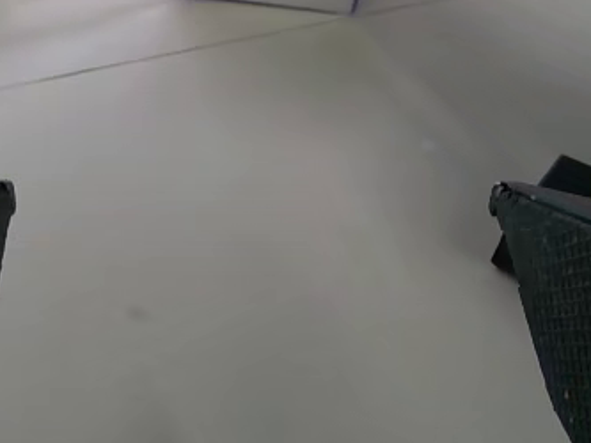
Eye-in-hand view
Range to the spot at column 222, row 71? Answer in a sentence.
By my estimate, the spot at column 222, row 71 is 0.274 metres from the camera.
When you look at this picture and think about how far things are from the camera, which would you say is nearer, the spot at column 201, row 20 or the spot at column 315, row 186? Answer in a sentence.
Of the spot at column 201, row 20 and the spot at column 315, row 186, nearest the camera position is the spot at column 315, row 186.
In terms of distance from the camera, does the spot at column 417, row 284 exceed the spot at column 558, row 250? Return a boolean.
true
Does the spot at column 556, row 380 appear closer to the camera than the spot at column 327, row 215 in this picture? Return a boolean.
true
Work out how far the spot at column 315, row 186 is from the spot at column 556, row 380. Answer in a sentence.
The spot at column 315, row 186 and the spot at column 556, row 380 are 0.138 metres apart.
